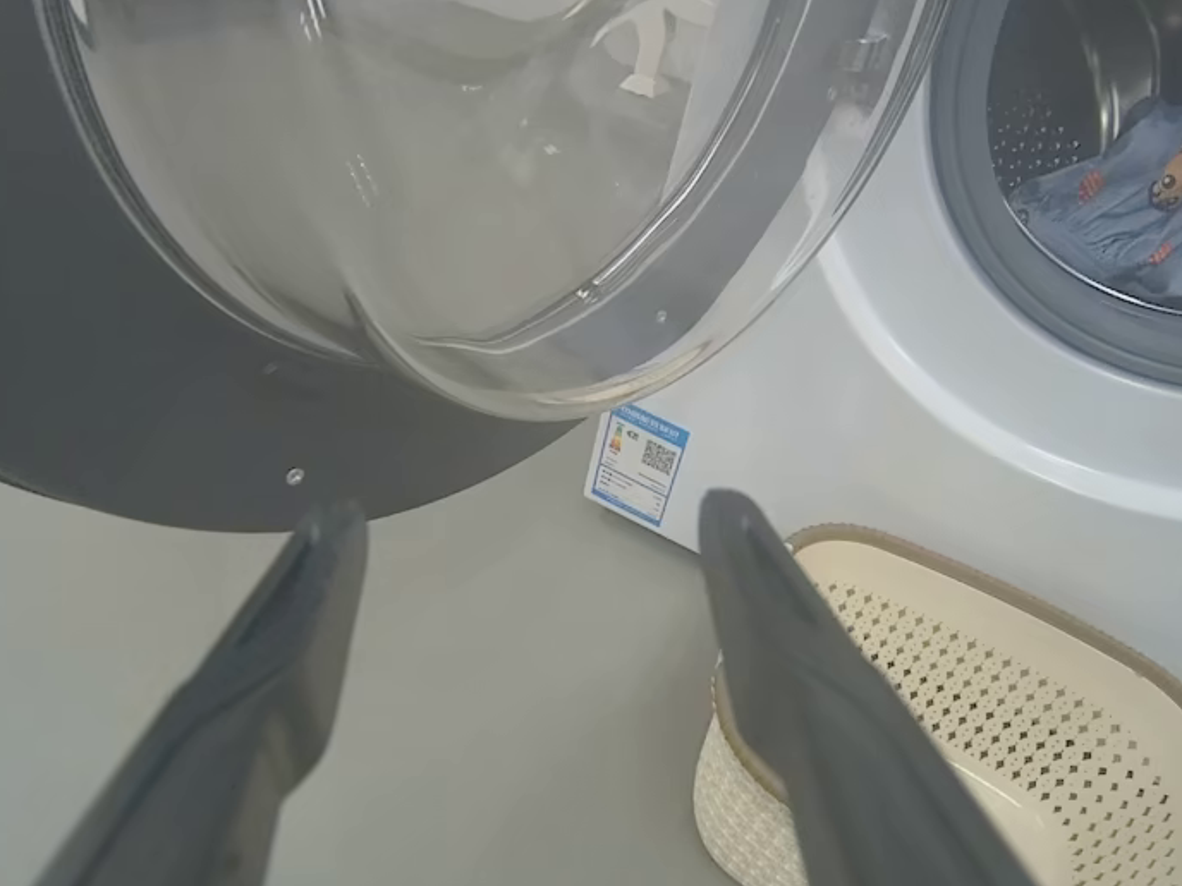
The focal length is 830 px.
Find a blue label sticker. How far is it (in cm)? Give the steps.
Position in the image: (639, 462)
Endpoints: (595, 453), (675, 477)
Apparent size = √((675 − 595)² + (477 − 453)²) = 84 px
Physical size ≈ 6.8 cm
Depth = focal length × physical size ÷ apparent size = 830 × 6.8 ÷ 84 = 67.2 cm
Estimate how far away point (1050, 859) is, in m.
0.532
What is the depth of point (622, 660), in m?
0.608
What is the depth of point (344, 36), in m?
0.225
